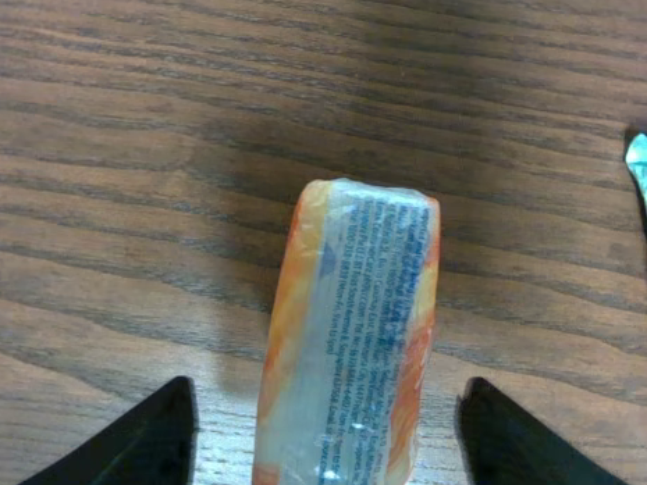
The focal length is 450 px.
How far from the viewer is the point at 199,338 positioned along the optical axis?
134 mm

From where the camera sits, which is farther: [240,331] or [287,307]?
[240,331]

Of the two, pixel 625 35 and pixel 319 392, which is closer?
pixel 319 392

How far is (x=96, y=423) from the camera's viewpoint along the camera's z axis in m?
0.135

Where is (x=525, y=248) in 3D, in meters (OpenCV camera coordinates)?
(0.060, 0.002, 0.133)

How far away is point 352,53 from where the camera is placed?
0.132 metres

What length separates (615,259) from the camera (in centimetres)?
13.3

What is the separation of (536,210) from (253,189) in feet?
0.274

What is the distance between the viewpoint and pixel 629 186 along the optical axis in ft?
0.434

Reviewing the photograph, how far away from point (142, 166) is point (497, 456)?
11.6 cm

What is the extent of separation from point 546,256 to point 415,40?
0.074m

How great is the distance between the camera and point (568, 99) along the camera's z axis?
0.432 ft

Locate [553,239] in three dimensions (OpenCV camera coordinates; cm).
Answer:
(6.8, -0.1, 13.3)

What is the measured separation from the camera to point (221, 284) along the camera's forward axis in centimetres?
13.4

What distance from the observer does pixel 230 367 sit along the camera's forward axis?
13.4 cm

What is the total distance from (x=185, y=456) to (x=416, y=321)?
5.4cm

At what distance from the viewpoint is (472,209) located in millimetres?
133

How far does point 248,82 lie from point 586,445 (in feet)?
0.486

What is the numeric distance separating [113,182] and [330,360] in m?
0.090

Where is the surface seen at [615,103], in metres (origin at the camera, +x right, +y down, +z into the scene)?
(0.086, -0.041, 0.132)
